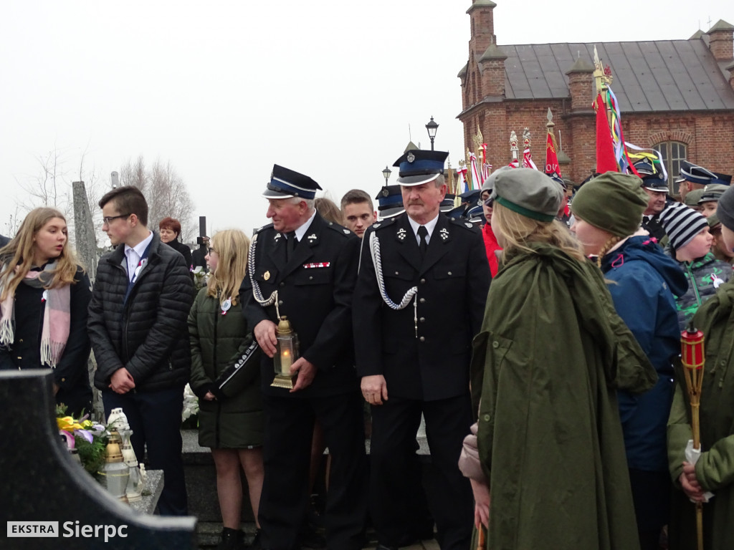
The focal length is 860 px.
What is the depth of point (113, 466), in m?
3.770
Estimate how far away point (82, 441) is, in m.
3.779
